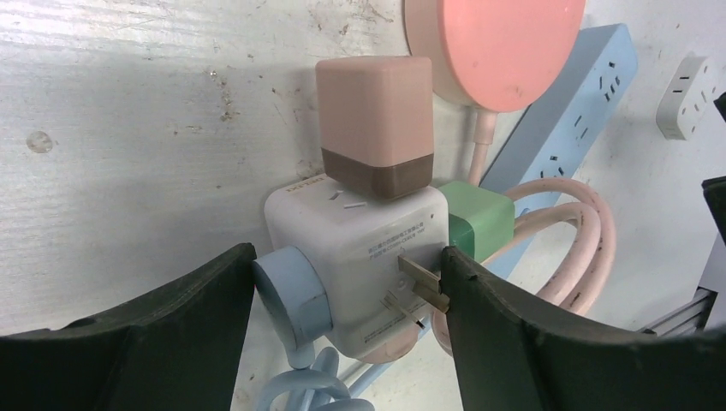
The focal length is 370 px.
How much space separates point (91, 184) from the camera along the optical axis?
13.1cm

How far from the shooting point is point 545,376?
62mm

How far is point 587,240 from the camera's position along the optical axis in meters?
0.148

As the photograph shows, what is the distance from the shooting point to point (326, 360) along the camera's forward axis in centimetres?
16.4

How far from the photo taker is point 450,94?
18.4 centimetres

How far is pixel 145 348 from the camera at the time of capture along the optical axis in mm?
74

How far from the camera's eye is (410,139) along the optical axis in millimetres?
120

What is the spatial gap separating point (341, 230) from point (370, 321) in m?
0.036

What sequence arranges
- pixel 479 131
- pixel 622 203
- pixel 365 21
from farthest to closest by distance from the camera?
pixel 622 203 → pixel 479 131 → pixel 365 21

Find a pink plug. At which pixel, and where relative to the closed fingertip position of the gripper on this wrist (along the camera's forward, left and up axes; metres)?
[374,120], offset (-0.035, -0.009, 0.044)

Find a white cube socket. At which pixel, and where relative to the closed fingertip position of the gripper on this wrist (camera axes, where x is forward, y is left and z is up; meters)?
(351, 240), offset (-0.030, -0.002, 0.007)

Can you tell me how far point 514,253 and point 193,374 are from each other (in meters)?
0.192

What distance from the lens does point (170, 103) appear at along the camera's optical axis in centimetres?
13.7

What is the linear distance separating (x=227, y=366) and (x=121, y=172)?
0.264 feet

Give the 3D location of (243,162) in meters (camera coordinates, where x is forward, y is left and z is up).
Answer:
(0.157, 0.050, 0.020)

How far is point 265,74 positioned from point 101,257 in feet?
0.313

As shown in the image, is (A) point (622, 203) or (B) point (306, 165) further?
(A) point (622, 203)

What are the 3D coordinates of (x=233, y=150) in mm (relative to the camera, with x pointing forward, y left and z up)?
(153, 53, 25)

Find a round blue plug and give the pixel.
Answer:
(287, 291)

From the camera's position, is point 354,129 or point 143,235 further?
point 143,235

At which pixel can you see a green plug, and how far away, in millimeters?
(475, 223), 160 millimeters
